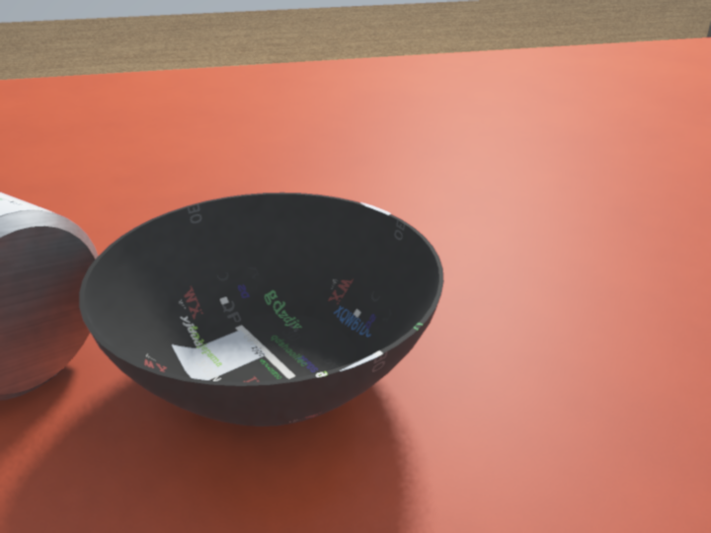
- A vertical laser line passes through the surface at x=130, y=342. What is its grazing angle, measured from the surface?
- Around 36°
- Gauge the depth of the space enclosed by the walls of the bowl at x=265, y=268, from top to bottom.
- Around 4.0 centimetres
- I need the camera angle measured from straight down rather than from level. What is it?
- Around 59°
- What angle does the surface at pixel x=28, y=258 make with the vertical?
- Around 0°
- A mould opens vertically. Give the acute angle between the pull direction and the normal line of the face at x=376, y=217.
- Around 78°
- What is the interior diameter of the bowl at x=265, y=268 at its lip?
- Around 11.5 centimetres
